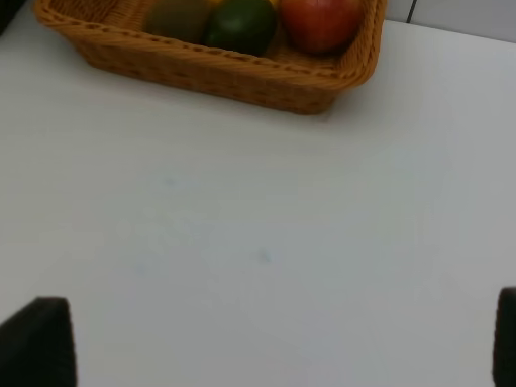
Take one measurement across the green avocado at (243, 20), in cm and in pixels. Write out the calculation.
Physical span ≈ 6.1 cm
Opposite edges: (212, 15), (276, 27)
Apparent span = √((276 − 212)² + (27 − 15)²) = 65 px
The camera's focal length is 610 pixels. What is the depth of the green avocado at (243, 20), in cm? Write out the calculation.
Distance from the camera = focal length × physical span / apparent span = 610 × 6.1 / 65 = 57.2 cm
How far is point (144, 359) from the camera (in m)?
0.390
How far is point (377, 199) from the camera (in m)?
0.502
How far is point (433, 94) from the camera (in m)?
0.603
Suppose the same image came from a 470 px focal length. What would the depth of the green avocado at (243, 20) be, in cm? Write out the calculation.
Distance from the camera = focal length × physical span / apparent span = 470 × 6.1 / 65 = 44.1 cm
